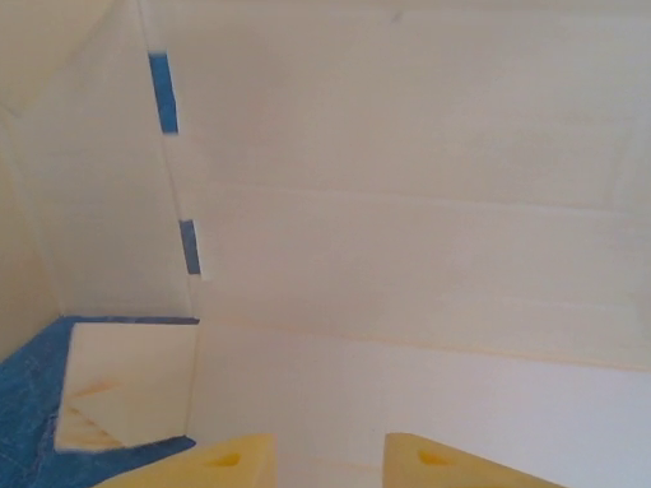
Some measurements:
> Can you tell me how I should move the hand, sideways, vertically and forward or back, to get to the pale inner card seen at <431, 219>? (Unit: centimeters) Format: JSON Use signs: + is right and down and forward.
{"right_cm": 2.9, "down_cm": -2.3, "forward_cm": 6.6}
